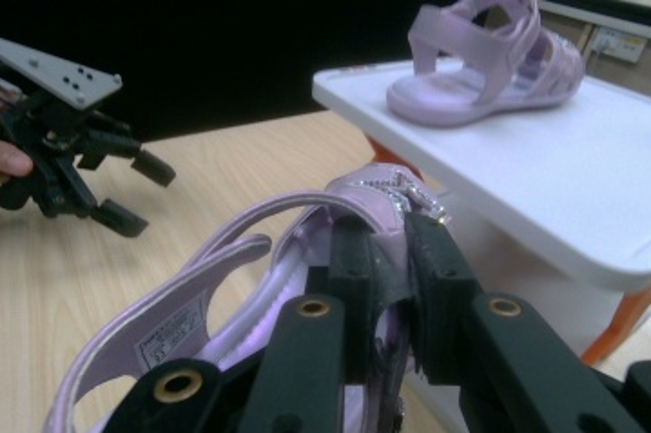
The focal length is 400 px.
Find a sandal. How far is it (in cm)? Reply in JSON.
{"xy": [535, 69], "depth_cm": 26.8}
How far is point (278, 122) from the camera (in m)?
0.607
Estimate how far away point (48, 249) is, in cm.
35.6
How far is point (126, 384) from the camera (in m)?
0.266
